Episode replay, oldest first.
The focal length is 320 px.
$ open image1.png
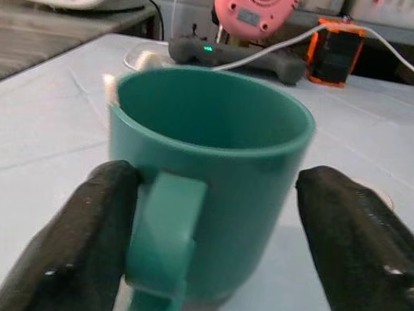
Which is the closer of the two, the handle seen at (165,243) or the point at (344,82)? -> the handle seen at (165,243)
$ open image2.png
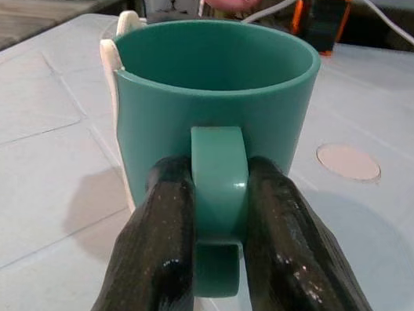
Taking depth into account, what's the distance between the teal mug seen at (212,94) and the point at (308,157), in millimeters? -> 186 mm
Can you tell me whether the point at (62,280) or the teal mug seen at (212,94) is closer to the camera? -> the teal mug seen at (212,94)
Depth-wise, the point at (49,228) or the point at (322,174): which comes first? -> the point at (49,228)
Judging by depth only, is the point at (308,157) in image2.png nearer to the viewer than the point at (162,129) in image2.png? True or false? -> false
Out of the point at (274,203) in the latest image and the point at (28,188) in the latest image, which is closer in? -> the point at (274,203) in the latest image
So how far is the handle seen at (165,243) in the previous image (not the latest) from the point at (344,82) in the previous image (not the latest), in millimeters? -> 507 mm
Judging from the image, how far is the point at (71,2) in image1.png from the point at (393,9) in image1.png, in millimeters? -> 589 mm
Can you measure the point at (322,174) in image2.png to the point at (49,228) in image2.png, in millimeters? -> 184 mm
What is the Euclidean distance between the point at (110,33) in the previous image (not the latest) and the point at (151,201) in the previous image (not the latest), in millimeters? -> 630 mm
